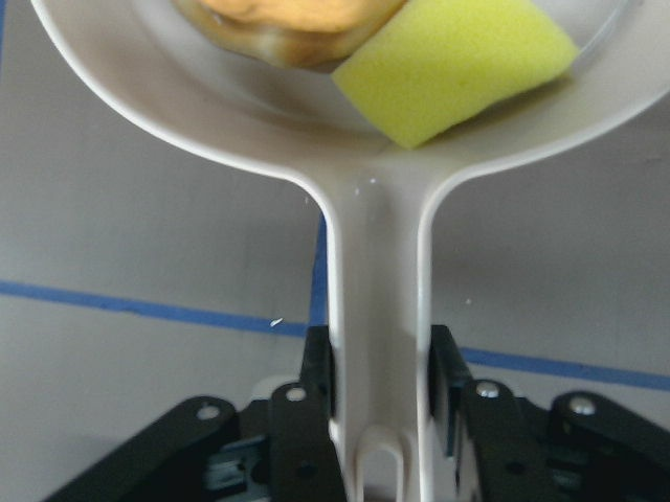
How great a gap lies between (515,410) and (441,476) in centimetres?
11.4

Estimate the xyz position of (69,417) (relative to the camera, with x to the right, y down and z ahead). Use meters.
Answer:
(-0.184, 0.114, 0.328)

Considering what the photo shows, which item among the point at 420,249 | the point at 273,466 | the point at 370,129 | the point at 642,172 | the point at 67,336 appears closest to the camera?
the point at 273,466

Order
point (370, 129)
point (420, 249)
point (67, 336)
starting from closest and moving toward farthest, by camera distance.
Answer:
point (420, 249) → point (370, 129) → point (67, 336)

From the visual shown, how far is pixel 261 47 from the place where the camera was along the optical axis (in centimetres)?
17.6

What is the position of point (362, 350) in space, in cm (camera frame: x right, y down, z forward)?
(0.6, 3.2, 15.3)

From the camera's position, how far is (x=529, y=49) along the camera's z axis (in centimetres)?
15.5

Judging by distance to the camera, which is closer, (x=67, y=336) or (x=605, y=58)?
(x=605, y=58)

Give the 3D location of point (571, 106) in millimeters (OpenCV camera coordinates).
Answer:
(72, -45, 154)

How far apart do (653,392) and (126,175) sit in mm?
363

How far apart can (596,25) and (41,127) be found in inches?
13.05

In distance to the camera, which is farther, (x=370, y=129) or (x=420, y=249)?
(x=370, y=129)

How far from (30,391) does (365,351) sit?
0.287 meters

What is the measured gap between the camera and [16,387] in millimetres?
330

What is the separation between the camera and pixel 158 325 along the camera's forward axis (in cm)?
32.3

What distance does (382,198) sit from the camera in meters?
0.154

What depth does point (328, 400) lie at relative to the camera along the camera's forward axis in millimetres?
124

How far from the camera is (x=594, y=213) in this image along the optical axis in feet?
0.995

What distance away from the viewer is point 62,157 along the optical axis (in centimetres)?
32.7

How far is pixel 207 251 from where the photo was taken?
32.1 cm

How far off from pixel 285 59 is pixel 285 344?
0.632ft

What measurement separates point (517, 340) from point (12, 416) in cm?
33.9

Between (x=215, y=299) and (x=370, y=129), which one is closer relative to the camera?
(x=370, y=129)
